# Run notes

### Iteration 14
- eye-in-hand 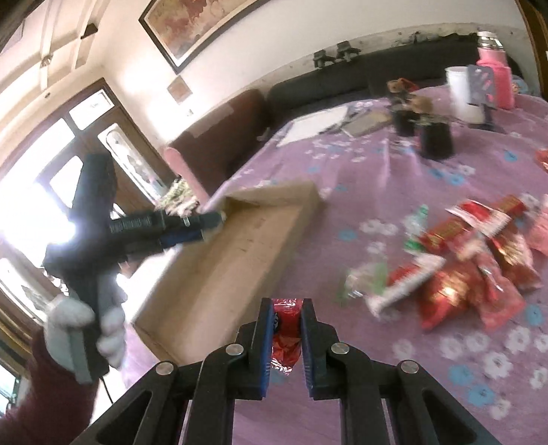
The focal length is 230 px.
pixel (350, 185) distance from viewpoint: 33 cm.
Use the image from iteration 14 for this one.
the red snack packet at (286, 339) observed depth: 10 cm.
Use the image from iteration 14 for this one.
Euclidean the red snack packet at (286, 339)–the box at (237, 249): 25 cm.

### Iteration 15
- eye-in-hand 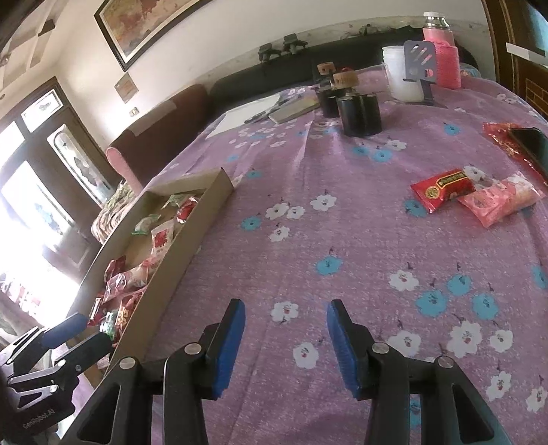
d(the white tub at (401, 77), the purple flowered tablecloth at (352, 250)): 34 cm.
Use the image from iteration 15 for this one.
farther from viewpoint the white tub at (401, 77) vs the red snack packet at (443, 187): The white tub.
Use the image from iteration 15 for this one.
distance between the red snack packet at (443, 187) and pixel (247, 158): 28 cm.

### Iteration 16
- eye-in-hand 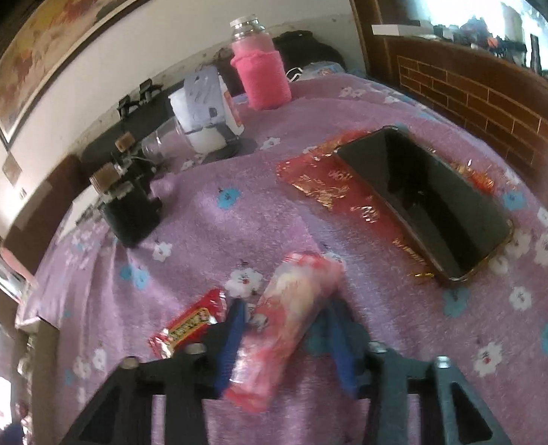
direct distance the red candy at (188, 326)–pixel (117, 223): 16 cm.
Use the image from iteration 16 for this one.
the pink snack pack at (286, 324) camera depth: 11 cm.
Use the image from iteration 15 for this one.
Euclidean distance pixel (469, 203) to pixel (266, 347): 20 cm.
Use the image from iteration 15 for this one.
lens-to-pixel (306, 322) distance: 15 cm.
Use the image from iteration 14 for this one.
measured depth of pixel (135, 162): 284 cm.
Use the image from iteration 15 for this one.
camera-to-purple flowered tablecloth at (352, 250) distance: 17 cm.
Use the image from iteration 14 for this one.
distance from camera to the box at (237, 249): 35 cm.
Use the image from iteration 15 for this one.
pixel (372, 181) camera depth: 22 cm.
